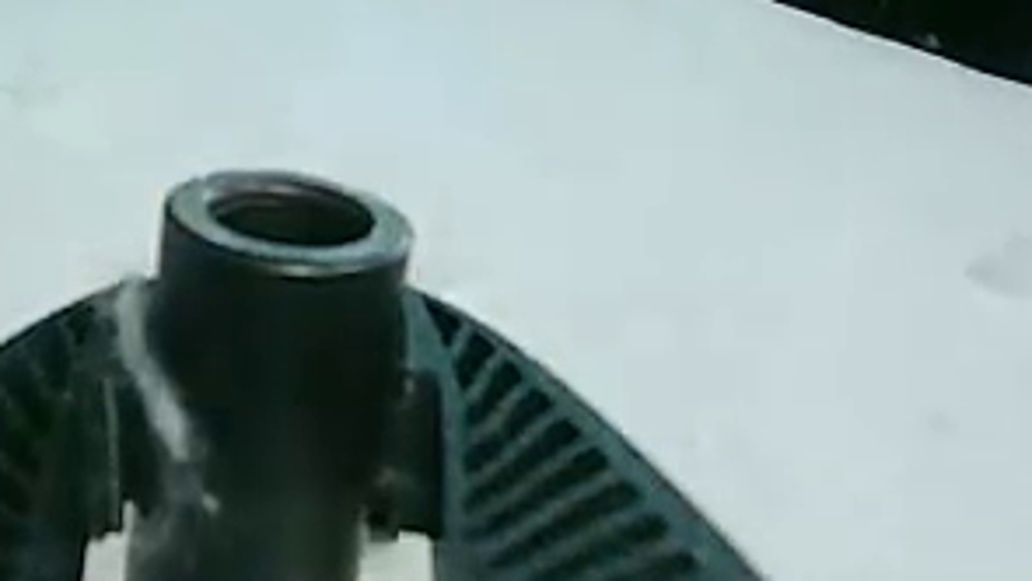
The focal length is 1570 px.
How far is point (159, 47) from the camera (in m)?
0.47
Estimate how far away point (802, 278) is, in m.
0.38
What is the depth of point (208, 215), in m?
0.13
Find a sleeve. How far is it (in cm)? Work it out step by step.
Location: (271, 390)
Edges: (141, 425), (397, 432)
Size in pixels = √((397 − 141)² + (432 − 425)²) = 256 px
Real size ≈ 2.0 cm
Distance from the camera = focal length × real size / size in pixels = 1570 × 2.0 / 256 = 12.3 cm
